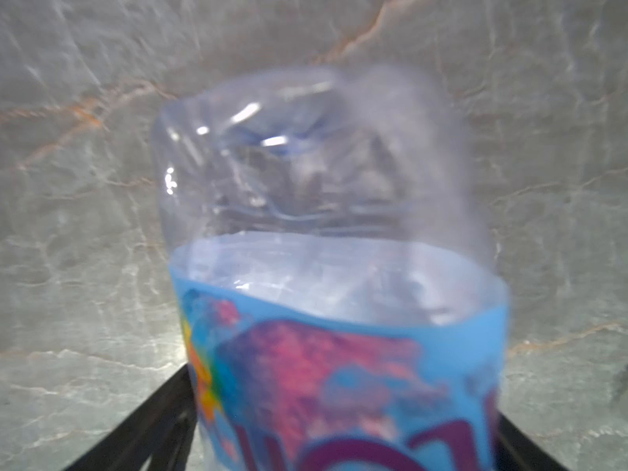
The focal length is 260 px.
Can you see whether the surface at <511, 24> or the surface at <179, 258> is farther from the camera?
the surface at <179, 258>

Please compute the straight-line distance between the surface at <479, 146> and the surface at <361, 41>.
Somewhere around 5.0 cm.

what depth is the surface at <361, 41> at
Approximately 8.2 cm.

